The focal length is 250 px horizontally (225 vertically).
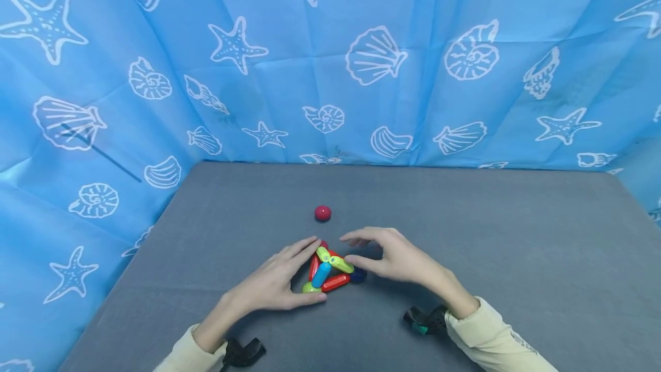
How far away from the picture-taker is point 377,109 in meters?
0.483

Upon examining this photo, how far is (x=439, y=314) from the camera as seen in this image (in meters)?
0.326

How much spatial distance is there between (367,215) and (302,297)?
0.225 meters

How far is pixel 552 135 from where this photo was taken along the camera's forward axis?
46.8 cm

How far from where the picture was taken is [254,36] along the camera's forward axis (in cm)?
39.8

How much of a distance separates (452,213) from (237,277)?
0.444 metres

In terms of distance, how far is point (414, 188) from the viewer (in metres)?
0.550

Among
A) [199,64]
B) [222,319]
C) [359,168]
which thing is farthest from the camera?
[359,168]

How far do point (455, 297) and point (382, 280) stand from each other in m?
0.149

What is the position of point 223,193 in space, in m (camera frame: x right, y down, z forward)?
(-0.261, 0.023, 0.625)

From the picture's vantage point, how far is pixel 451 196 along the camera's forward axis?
0.525 metres

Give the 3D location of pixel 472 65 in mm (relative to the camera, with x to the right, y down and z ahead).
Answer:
(230, -209, 386)

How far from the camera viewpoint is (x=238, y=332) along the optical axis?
1.308ft

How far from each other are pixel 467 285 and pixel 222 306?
384mm

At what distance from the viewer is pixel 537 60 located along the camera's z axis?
35.4cm

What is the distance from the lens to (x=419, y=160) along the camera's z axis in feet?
1.904

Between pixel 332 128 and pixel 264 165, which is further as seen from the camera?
pixel 264 165

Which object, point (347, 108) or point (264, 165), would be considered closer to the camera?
point (347, 108)

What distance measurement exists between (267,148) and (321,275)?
0.377 meters

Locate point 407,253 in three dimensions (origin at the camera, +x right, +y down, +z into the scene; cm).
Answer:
(11.2, 10.7, 34.1)

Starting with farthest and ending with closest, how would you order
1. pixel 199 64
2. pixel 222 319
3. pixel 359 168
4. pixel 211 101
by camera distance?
pixel 359 168 → pixel 211 101 → pixel 199 64 → pixel 222 319

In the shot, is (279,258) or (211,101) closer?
(279,258)

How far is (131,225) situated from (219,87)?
38.6cm
